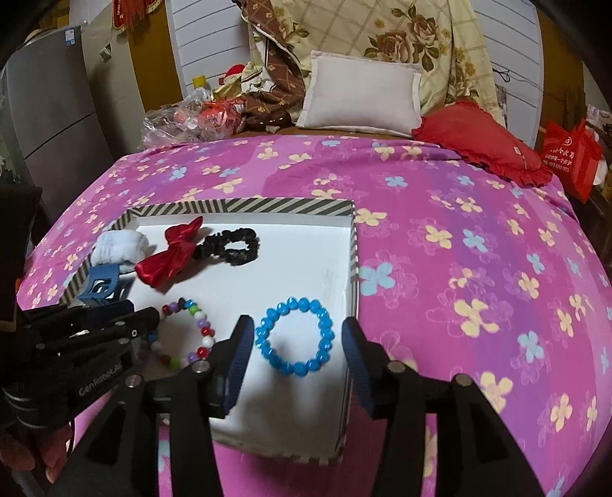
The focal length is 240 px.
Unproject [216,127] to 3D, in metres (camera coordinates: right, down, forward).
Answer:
(-0.271, -0.463, 0.680)

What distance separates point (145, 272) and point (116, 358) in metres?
0.149

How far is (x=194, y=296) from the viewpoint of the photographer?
0.212 meters

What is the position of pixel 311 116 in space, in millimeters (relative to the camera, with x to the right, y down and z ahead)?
(54, -478, 663)

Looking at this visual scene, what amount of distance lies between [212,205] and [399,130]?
24.44 inches

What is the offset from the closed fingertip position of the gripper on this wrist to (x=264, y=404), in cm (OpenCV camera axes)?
(-2.3, 6.3, 1.2)

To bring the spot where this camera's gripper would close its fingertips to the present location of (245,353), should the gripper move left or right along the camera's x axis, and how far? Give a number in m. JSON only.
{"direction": "left", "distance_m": 0.023}

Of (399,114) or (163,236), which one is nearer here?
(163,236)

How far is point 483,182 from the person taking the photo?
0.323 m

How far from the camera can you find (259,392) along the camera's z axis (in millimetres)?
147

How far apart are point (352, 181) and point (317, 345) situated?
25.9 centimetres

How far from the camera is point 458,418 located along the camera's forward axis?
1.81 inches

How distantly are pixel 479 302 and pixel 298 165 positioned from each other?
1.015 ft

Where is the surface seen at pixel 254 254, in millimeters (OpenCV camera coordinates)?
(-41, -7, 234)

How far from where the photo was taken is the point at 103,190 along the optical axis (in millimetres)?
491

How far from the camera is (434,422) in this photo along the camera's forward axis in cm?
11.3

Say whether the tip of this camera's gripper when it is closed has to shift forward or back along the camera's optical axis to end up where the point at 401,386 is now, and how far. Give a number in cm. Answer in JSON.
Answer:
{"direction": "back", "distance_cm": 6.5}

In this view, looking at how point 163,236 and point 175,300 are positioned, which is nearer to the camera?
point 175,300

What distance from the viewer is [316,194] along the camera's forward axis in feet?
1.041

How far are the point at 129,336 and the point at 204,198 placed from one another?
25.3 cm

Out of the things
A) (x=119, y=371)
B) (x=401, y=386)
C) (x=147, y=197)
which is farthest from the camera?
(x=147, y=197)

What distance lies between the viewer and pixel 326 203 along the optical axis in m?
0.239

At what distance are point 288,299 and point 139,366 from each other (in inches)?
5.94

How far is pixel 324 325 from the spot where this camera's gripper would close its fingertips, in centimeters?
5.0

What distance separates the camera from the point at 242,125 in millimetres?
732

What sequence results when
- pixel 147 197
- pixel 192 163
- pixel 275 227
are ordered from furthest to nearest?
pixel 192 163
pixel 147 197
pixel 275 227
